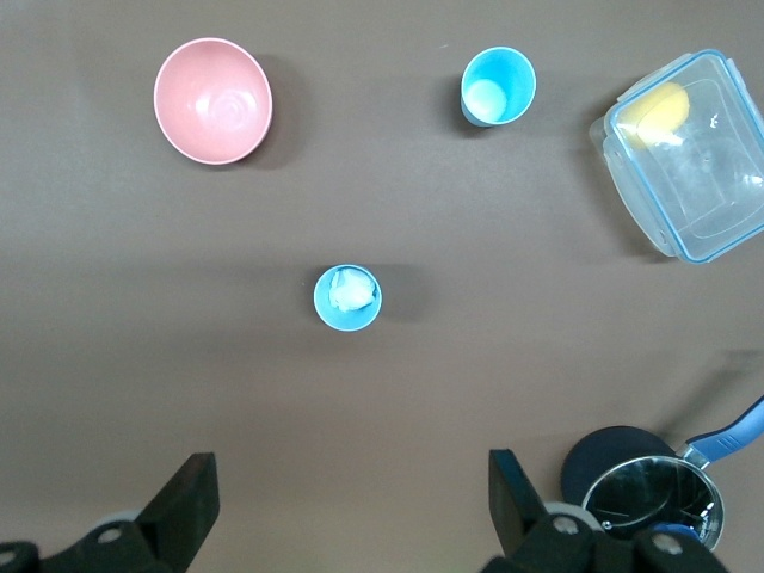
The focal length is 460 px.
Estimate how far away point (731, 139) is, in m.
0.500
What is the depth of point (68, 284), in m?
0.613
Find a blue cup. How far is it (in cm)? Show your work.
Pixel: (499, 76)
Edges: (498, 47), (498, 124)
Size in pixels = 124 - 47 = 77 px
True size ≈ 8.7 cm
Depth = focal length · true size / size in pixels = 460 · 8.7 / 77 = 52.0 cm
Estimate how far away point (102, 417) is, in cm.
64.7
